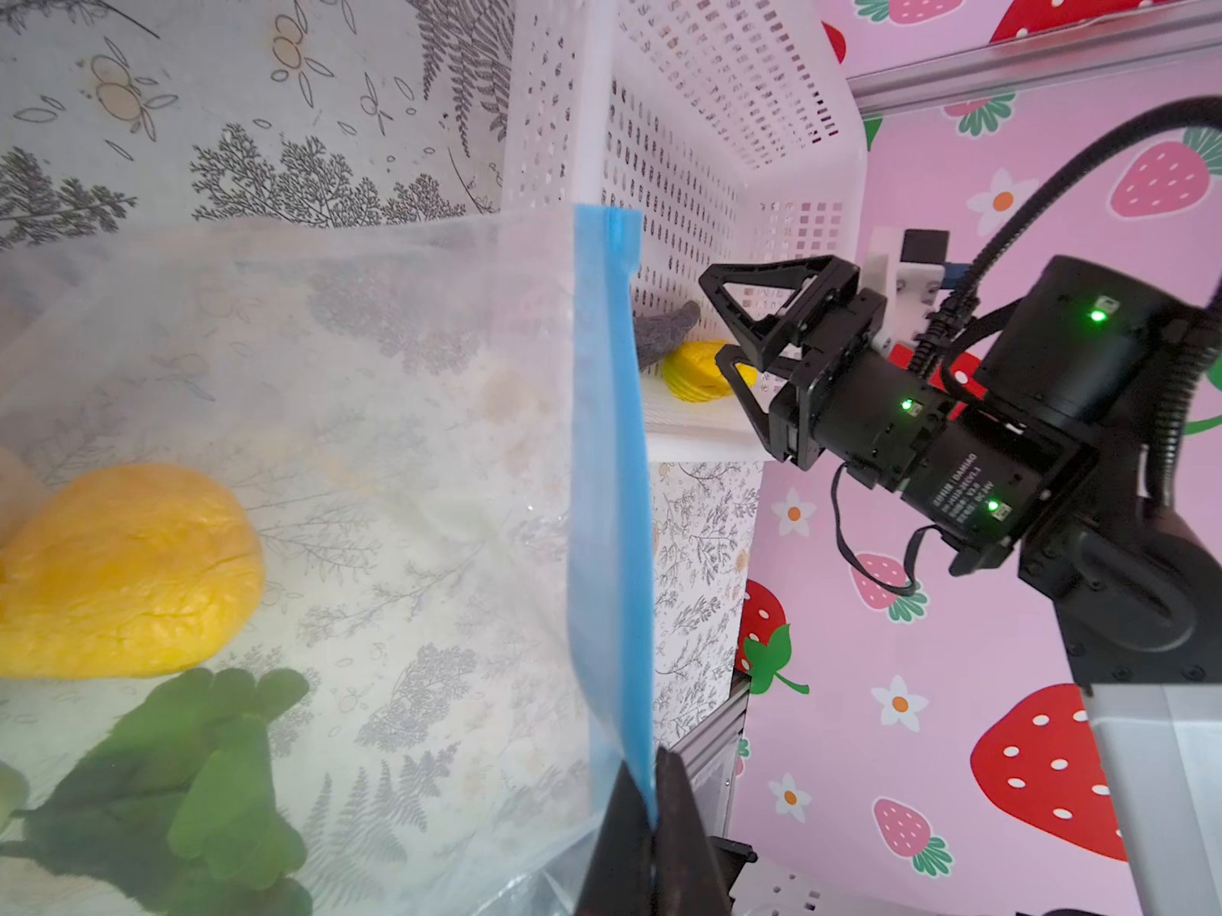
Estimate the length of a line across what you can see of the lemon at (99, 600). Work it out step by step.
True span ~ 6.6 cm
Endpoints: (95, 471), (102, 677)
Span in the image = sqrt((102 - 95)**2 + (677 - 471)**2) = 206 px
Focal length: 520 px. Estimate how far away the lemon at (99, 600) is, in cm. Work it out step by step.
Distance = focal length * true span / span in the image = 520 * 6.6 / 206 = 16.7 cm
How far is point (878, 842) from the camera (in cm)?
67.2
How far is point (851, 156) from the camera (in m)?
0.454
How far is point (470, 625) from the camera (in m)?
0.330
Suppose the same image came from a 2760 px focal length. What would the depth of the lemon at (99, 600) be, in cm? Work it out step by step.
Distance = focal length * true span / span in the image = 2760 * 6.6 / 206 = 88.4 cm
